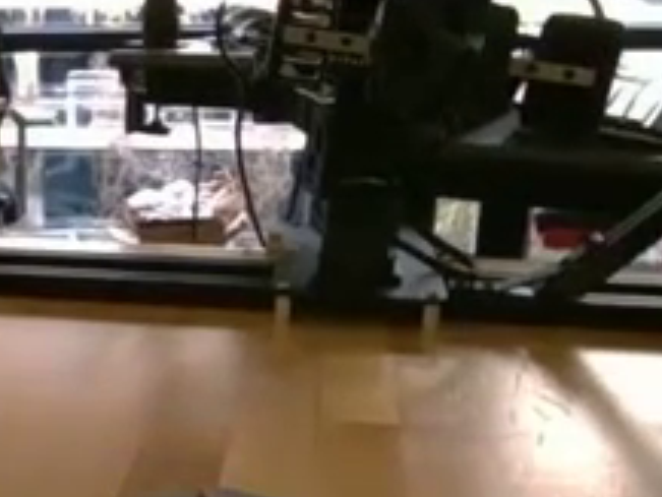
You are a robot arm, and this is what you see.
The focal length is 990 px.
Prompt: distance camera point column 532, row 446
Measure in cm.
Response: approximately 53.6 centimetres

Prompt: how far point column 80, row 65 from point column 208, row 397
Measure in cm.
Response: approximately 238.0 centimetres

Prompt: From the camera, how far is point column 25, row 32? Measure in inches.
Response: approximately 108.0 inches

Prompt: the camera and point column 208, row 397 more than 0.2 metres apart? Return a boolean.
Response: true

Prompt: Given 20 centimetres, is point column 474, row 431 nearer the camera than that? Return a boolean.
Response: false

